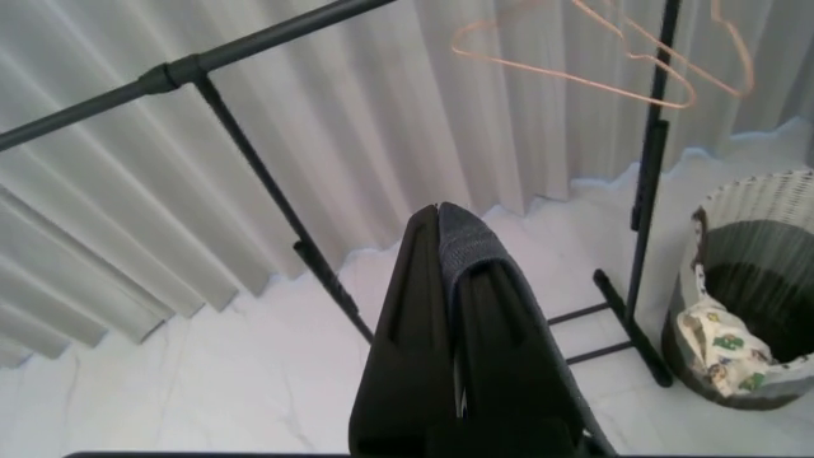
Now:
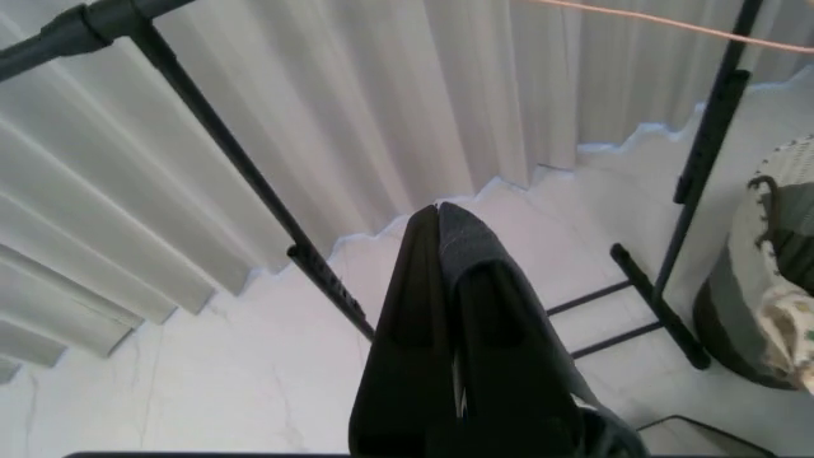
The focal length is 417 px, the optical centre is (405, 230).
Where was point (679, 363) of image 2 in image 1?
[645, 380]
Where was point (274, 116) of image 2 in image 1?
[299, 141]
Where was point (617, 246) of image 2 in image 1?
[599, 271]
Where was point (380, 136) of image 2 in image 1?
[389, 162]
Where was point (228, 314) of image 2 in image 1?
[247, 313]
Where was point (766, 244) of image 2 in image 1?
[698, 267]
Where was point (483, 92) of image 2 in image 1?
[482, 128]
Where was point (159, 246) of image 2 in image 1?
[194, 247]
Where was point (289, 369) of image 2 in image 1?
[296, 364]
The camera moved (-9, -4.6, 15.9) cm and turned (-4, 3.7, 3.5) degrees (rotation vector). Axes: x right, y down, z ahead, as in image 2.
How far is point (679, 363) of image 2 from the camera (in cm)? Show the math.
Same point in image 1: (645, 380)
Lens distortion: small
With the camera's turn undone = (645, 380) rotated by (4, -3.7, -3.5) degrees = (613, 330)
Parallax in x = 613 - 679 = -66 px
Pixels from centre = 613 - 405 = 208 px
Depth = (focal length · move right - pixels from centre · move ahead) / parallax = (417 · (-9) - 208 · 15.9) / (-66) = (-3753 - 3307.2) / (-66) = -7060.2 / (-66) = 107.0 cm
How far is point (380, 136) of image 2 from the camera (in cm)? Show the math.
Same point in image 1: (389, 162)
Lens distortion: small
With the camera's turn undone = (389, 162) rotated by (4, -3.7, -3.5) degrees = (356, 133)
Parallax in x = 356 - 380 = -24 px
Pixels from centre = 356 - 405 = -49 px
Depth = (focal length · move right - pixels from centre · move ahead) / parallax = (417 · (-9) - (-49) · 15.9) / (-24) = (-3753 - (-779.1)) / (-24) = -2973.9 / (-24) = 123.9 cm
